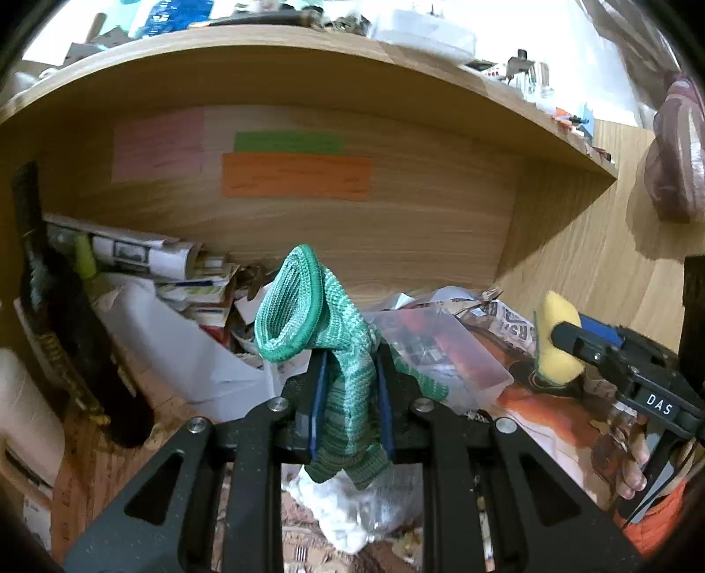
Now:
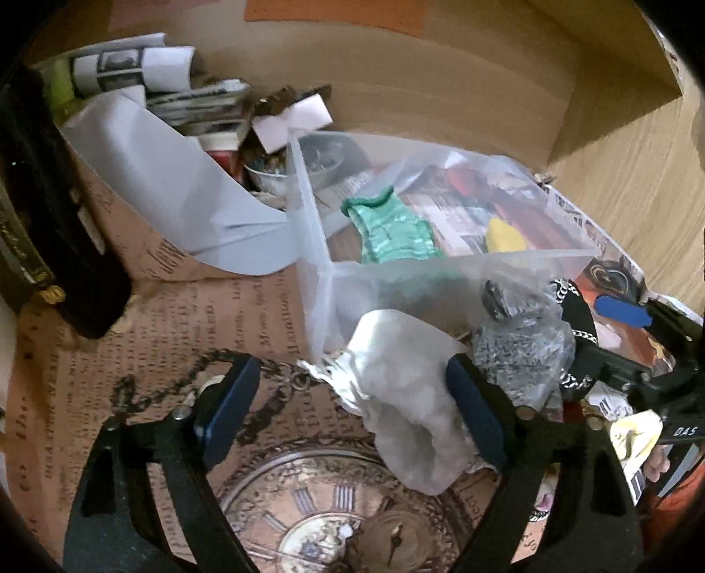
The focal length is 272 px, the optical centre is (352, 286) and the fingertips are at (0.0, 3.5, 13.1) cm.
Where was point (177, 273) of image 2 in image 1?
[189, 415]
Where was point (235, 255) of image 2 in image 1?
[229, 403]
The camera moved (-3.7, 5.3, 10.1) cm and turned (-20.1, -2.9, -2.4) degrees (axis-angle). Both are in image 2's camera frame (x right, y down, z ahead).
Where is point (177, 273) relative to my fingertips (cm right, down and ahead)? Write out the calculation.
In image 1: (189, 415)
Lens distortion: too large to triangulate
Depth ~ 15.6 cm
Right of the camera ~ -11.9 cm
Down from the camera ~ -0.9 cm
Offset = (right, down, depth) - fingertips = (-11.9, -0.9, 15.6) - (0.0, 3.5, 13.1) = (-11.9, -4.4, 2.5) cm
Between the fingers? no
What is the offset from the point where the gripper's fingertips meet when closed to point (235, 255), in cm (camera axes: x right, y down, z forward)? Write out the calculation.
In image 1: (229, 403)
Lens distortion: too large to triangulate
Depth ~ 19.4 cm
Right of the camera ~ -9.0 cm
Down from the camera ~ -2.3 cm
Offset = (right, down, depth) - fingertips = (-9.0, -2.3, 19.4) - (0.0, 3.5, 13.1) = (-9.0, -5.8, 6.3) cm
Between the fingers? no
